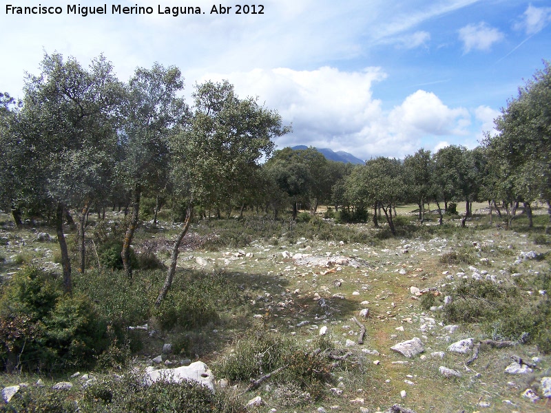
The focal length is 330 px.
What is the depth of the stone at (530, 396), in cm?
575.8
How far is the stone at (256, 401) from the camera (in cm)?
570.3
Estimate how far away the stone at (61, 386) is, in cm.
573.0
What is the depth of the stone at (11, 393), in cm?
495.3
